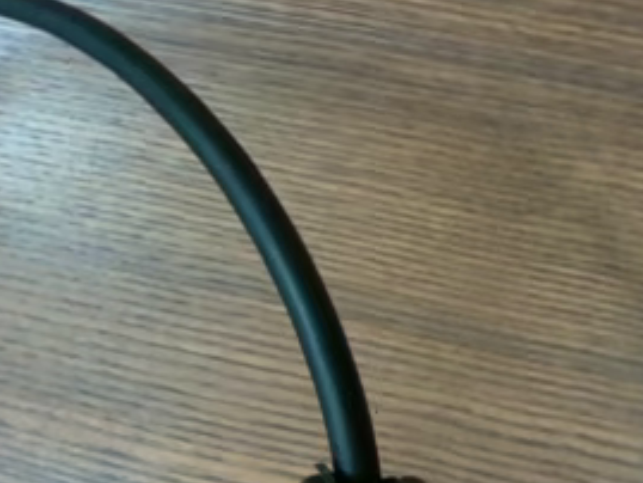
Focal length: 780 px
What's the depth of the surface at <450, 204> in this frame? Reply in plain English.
It's roughly 17.3 cm from the lens.
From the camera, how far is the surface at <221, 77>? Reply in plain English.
The camera is 18.1 cm from the surface at <221, 77>.
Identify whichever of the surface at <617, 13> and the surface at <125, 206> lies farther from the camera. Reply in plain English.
The surface at <125, 206>, by depth.
